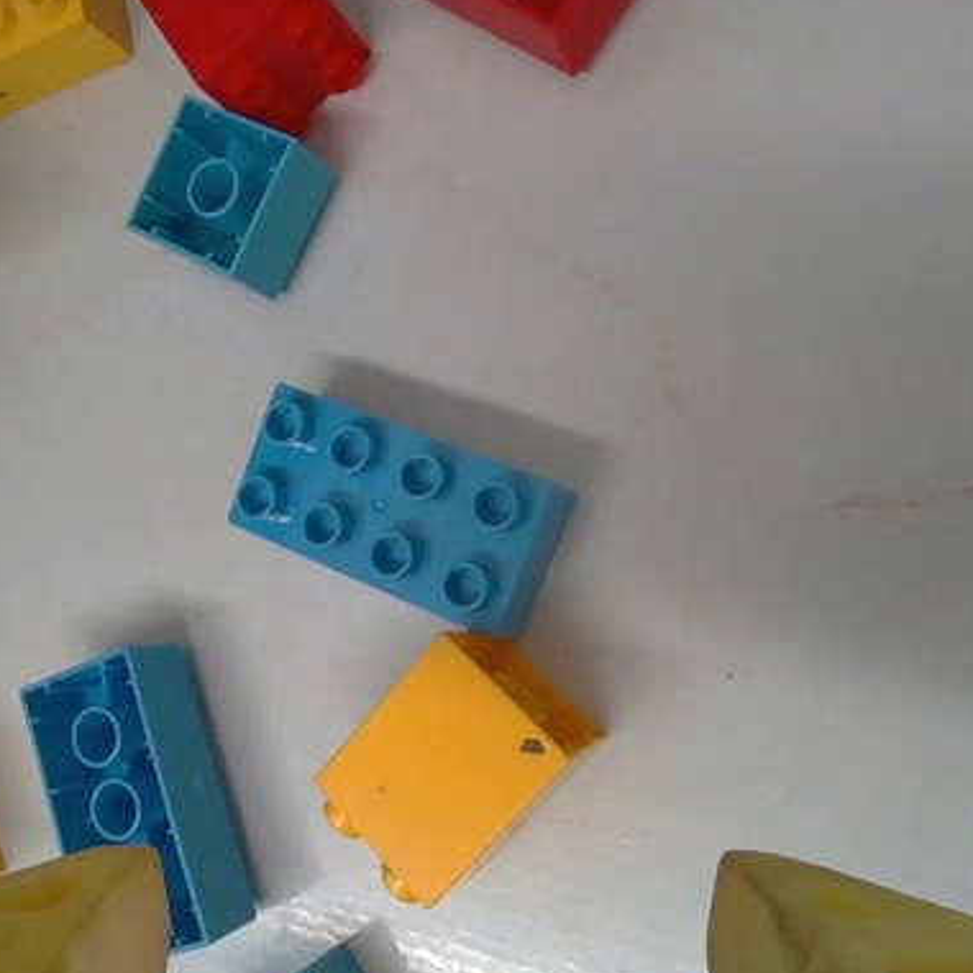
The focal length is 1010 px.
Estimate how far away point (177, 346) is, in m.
0.24
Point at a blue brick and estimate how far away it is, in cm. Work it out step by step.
Location: (119, 725)
Endpoints: (57, 827), (220, 781)
Apparent size = √((220 − 57)² + (827 − 781)²) = 169 px
Physical size ≈ 3.6 cm
Distance = focal length × physical size / apparent size = 1010 × 3.6 / 169 = 21.5 cm
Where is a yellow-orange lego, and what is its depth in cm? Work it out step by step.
Location: (472, 738)
Endpoints: (384, 703), (513, 824)
Apparent size = √((513 − 384)² + (824 − 703)²) = 177 px
Physical size ≈ 3.1 cm
Distance = focal length × physical size / apparent size = 1010 × 3.1 / 177 = 17.7 cm
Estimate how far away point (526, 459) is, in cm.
20.8
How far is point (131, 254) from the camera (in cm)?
24.9
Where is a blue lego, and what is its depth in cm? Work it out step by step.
Location: (234, 195)
Endpoints: (158, 157), (310, 233)
Apparent size = √((310 − 158)² + (233 − 157)²) = 170 px
Physical size ≈ 3.7 cm
Distance = focal length × physical size / apparent size = 1010 × 3.7 / 170 = 22.0 cm
